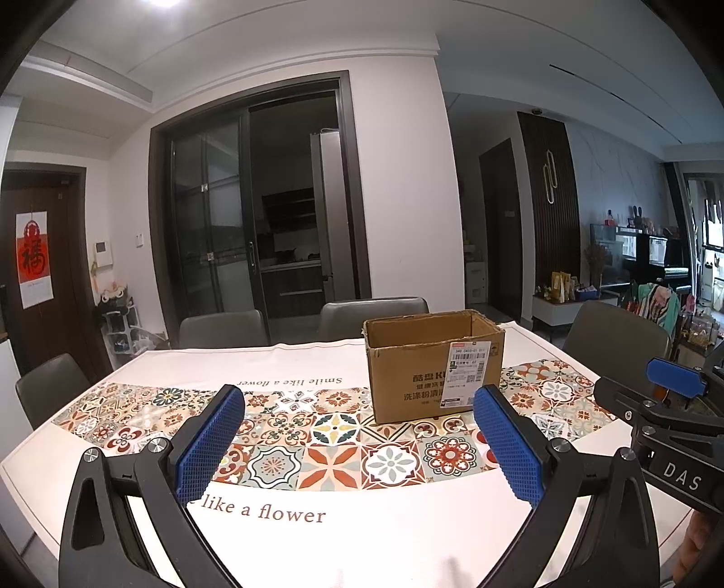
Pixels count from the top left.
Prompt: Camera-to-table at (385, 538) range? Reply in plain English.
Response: The camera is 23.4 cm from the table at (385, 538).

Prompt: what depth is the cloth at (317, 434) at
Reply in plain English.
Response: Looks like 44.2 cm.

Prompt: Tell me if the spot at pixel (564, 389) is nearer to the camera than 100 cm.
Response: yes

